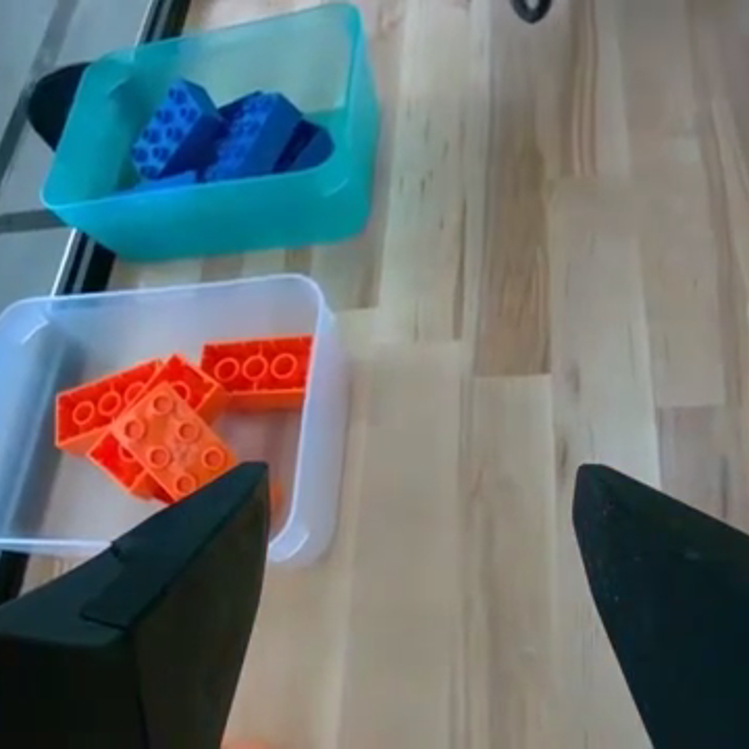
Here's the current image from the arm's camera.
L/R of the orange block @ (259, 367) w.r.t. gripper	Left.
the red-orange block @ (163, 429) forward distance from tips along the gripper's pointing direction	6.6 inches.
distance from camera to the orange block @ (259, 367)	13.5 inches.
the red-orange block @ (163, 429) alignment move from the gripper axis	4.0 inches left, 2.5 inches down.
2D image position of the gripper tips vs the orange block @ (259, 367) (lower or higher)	Lower.
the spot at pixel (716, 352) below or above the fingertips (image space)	Above.
